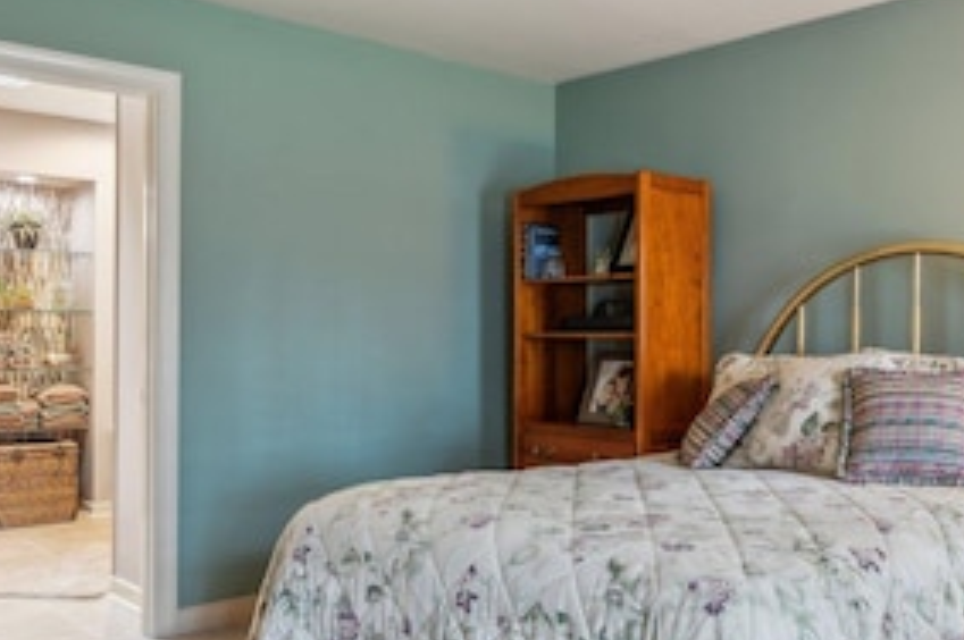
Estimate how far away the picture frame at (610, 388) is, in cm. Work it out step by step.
Opposite edges: (607, 357), (607, 425)
Physical size ≈ 29.6 cm
Size in pixels = 425 − 357 = 68 px
Focal length ≈ 1030 px
Distance from the camera = focal length × physical size / size in pixels = 1030 × 29.6 / 68 = 448.4 cm
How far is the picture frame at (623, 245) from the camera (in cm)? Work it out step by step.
Opposite edges: (634, 209), (624, 273)
Physical size ≈ 27.0 cm
Size in pixels = √((634 − 624)² + (273 − 209)²) = 65 px
Distance from the camera = focal length × physical size / size in pixels = 1030 × 27.0 / 65 = 427.8 cm
